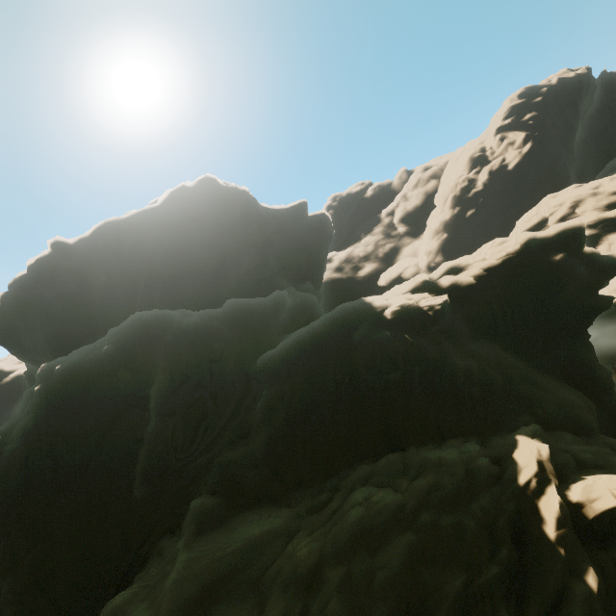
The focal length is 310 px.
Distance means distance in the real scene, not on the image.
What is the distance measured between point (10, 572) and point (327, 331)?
21861mm

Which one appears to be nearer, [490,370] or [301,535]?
[301,535]

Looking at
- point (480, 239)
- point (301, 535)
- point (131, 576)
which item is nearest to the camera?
point (301, 535)

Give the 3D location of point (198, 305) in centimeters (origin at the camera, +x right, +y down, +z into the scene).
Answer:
(-1337, -29, 3769)

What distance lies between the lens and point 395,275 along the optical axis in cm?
7519

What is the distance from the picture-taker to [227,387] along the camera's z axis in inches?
820

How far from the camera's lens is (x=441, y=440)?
16.2 metres

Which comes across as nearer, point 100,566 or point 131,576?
point 100,566

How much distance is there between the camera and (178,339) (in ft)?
68.7

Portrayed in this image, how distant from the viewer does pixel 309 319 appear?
35.0 m

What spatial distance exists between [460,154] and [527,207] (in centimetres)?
2551

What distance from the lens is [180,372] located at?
19328 mm

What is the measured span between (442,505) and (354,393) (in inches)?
323

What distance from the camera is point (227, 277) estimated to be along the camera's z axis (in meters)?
41.3

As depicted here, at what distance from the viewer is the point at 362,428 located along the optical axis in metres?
18.5

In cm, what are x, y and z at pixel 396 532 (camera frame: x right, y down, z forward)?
(342, 874, 1198)

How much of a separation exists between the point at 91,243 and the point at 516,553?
154 feet

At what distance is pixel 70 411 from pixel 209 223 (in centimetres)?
2758

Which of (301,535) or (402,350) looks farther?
(402,350)

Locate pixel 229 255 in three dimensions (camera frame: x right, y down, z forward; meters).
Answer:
(-10.51, -7.03, 41.25)

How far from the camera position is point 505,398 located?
56.6ft

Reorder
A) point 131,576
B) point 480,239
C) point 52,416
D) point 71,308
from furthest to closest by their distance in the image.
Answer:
point 480,239 → point 71,308 → point 131,576 → point 52,416

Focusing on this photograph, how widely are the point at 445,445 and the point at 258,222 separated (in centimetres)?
3865
